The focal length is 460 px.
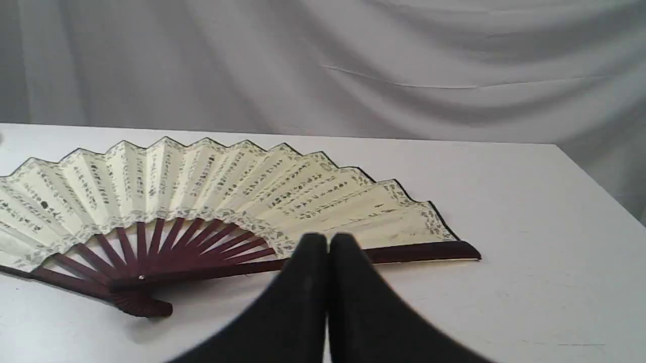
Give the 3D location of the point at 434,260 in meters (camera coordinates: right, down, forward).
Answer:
(0.105, 0.104, 0.452)

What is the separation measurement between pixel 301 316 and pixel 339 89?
1496 mm

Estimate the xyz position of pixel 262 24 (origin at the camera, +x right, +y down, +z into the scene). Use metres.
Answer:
(-0.207, -0.413, 1.438)

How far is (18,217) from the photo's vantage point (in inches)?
18.96

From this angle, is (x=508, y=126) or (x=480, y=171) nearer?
(x=480, y=171)

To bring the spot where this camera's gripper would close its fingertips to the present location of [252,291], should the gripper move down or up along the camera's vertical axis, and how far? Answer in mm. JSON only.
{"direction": "down", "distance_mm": 90}

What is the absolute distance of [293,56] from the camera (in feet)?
4.882

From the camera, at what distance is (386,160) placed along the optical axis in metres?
0.642

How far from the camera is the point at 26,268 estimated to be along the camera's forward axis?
412mm

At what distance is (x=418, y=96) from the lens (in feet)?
5.177

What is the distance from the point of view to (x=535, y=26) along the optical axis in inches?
59.00

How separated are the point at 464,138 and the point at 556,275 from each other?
126.1 centimetres

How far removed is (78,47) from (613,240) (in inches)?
58.07

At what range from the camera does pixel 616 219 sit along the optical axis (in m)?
0.534

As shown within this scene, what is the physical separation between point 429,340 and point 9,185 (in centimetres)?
60.4

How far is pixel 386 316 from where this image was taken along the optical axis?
75 mm

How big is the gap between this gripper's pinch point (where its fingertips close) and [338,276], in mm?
30

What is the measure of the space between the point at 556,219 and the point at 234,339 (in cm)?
54.2

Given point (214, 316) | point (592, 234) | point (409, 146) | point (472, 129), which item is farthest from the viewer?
point (472, 129)

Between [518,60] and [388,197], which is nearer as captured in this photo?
[388,197]

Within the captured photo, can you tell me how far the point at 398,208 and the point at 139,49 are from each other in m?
1.200

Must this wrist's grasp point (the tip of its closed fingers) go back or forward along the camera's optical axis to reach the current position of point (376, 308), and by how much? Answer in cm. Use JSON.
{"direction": "back", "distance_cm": 4.3}

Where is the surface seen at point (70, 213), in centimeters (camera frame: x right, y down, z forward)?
(-27.5, 6.1, 49.0)

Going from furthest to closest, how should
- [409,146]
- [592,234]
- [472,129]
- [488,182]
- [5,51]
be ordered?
[472,129] → [5,51] → [409,146] → [488,182] → [592,234]

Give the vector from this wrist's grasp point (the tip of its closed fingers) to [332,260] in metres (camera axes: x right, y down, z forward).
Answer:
(0.001, -0.007, -0.022)

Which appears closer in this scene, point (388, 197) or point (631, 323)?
point (631, 323)

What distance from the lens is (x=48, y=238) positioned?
0.453 m
